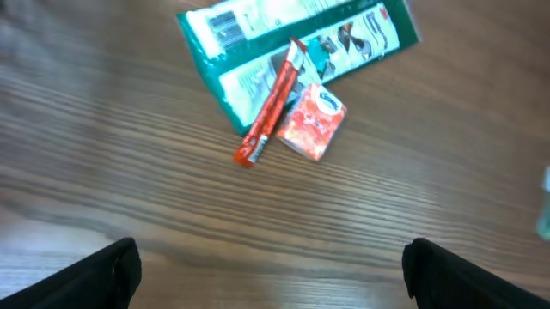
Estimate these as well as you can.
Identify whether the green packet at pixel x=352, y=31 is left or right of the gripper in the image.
Right.
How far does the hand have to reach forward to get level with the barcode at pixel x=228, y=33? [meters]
The barcode at pixel x=228, y=33 is 0.253 m ahead.
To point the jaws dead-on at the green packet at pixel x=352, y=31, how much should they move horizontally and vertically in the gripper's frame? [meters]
Aligning the claw with the green packet at pixel x=352, y=31 in the gripper's own frame takes 0.096 m to the right and 0.059 m up.
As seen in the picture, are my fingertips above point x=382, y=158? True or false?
False.
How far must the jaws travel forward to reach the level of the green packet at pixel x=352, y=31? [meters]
The green packet at pixel x=352, y=31: 0.307 m.
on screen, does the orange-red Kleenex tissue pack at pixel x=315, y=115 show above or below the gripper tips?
The orange-red Kleenex tissue pack at pixel x=315, y=115 appears above the gripper tips in the image.
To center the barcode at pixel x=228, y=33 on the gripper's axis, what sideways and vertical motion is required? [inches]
To line the gripper up with the barcode at pixel x=228, y=33 in its own frame, it should move 2.0 in to the left and 2.3 in up.
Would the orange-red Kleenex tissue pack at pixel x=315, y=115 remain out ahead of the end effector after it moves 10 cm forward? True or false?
True.
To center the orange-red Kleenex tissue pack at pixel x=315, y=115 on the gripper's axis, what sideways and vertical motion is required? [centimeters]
Go 4.5 cm to the right and 2.4 cm down.
